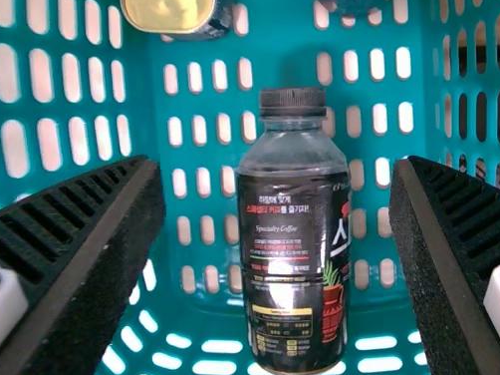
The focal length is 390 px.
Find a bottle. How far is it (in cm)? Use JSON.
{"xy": [294, 183], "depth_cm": 20.5}
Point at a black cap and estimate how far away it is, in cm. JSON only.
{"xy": [278, 102], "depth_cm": 21.7}
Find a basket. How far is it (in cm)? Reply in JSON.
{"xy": [486, 72], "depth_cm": 18.8}
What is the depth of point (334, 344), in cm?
22.1
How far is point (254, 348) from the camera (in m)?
0.23
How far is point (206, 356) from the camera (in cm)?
24.8
